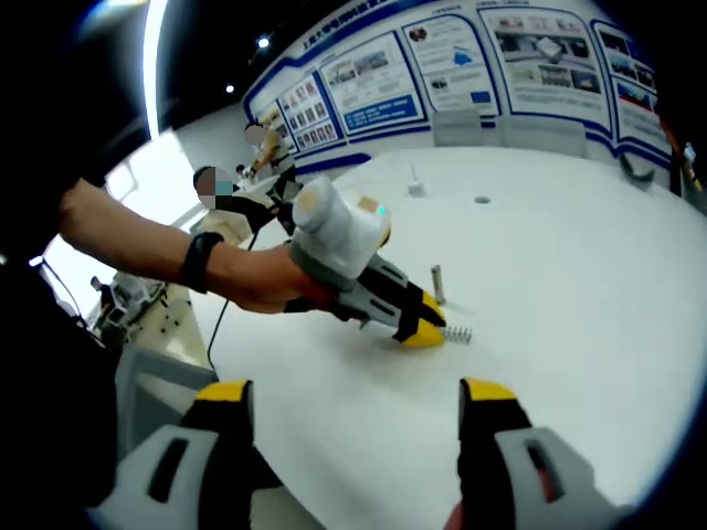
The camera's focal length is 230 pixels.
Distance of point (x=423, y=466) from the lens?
14.3 centimetres
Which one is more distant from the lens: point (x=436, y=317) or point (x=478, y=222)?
point (x=478, y=222)
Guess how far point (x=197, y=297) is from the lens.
55.5 centimetres
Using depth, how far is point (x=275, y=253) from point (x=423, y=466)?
23.7 centimetres
